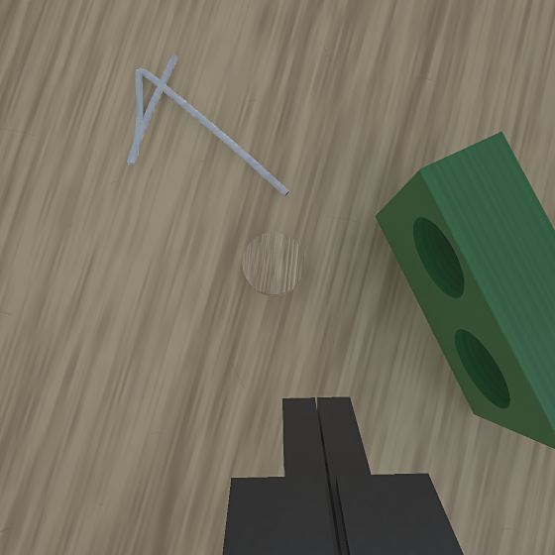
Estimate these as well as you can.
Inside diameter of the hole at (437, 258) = 0.05 m
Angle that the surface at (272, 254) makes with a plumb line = 90 degrees
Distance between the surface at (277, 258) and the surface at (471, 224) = 0.11 m
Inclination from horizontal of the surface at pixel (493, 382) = 40 degrees
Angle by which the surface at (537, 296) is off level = 0 degrees
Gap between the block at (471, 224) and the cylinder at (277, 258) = 0.06 m
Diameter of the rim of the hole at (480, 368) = 0.05 m
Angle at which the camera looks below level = 84 degrees
